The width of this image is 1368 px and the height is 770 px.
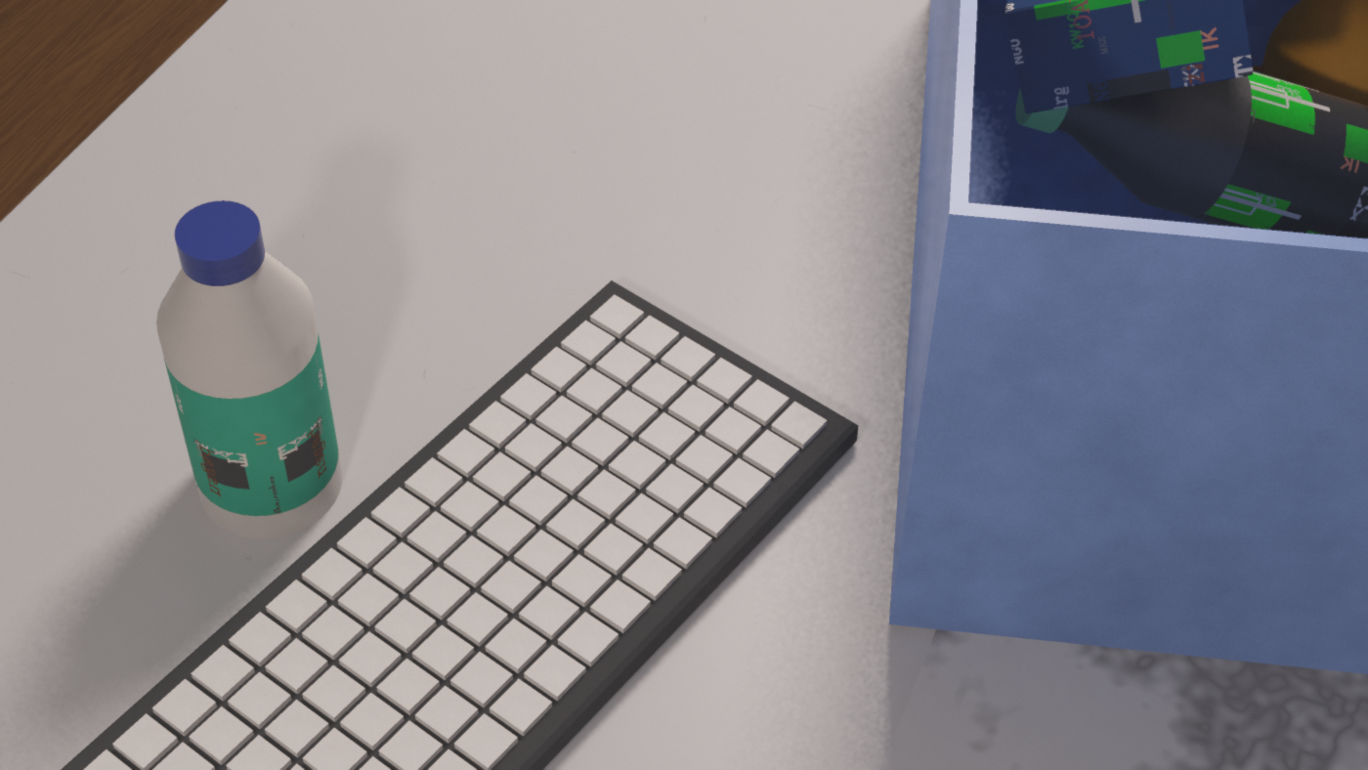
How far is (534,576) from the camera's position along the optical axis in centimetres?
82.5

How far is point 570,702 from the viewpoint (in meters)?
0.789

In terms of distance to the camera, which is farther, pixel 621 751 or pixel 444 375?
pixel 444 375

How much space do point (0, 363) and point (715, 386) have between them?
0.302 metres

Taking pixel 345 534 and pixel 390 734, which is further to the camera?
pixel 345 534

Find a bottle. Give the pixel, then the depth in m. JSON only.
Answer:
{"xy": [1232, 152], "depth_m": 0.874}

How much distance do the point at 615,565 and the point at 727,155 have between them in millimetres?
251

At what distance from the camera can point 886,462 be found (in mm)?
882

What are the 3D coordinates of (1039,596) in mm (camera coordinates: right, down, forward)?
(132, 79, 803)

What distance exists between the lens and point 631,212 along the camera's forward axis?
975 mm

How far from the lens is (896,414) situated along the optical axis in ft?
2.948

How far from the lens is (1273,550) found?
766 mm

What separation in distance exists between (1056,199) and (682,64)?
0.194m

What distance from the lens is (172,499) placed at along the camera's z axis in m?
0.865

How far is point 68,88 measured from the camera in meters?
1.958

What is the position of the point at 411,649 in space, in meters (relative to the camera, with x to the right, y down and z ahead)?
(-0.101, 0.098, 0.803)

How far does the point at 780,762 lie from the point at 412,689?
0.137 meters

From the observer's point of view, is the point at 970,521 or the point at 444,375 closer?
the point at 970,521
